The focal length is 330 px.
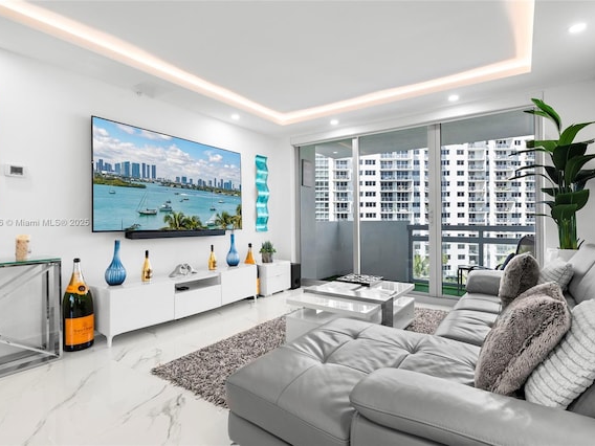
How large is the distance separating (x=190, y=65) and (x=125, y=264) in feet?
7.00

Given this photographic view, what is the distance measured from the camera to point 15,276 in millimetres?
2603

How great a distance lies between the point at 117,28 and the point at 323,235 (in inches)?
151

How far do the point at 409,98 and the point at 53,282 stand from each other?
4116 millimetres

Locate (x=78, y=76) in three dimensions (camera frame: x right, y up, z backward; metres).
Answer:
(-2.10, 1.39, -3.06)

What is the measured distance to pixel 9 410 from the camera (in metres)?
1.87

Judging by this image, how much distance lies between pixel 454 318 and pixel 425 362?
0.88m

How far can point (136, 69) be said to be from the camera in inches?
118

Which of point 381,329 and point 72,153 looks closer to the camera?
point 381,329

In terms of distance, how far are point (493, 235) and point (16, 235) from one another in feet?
16.3

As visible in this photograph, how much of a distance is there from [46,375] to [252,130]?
3921 millimetres

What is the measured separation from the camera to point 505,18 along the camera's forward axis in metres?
2.52

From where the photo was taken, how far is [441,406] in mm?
958

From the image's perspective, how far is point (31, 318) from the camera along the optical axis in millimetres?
2700

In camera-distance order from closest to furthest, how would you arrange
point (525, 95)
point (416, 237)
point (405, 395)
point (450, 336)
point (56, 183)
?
1. point (405, 395)
2. point (450, 336)
3. point (56, 183)
4. point (525, 95)
5. point (416, 237)

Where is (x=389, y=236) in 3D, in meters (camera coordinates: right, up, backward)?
(1.33, -0.19, -4.77)

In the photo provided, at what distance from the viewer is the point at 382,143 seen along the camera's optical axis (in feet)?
15.6

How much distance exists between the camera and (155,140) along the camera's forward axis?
3589mm

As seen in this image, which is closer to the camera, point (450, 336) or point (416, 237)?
point (450, 336)

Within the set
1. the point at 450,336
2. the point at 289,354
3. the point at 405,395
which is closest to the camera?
the point at 405,395

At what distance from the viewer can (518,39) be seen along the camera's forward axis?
112 inches

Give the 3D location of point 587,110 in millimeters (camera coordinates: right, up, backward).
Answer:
(2926, 1138, -3358)
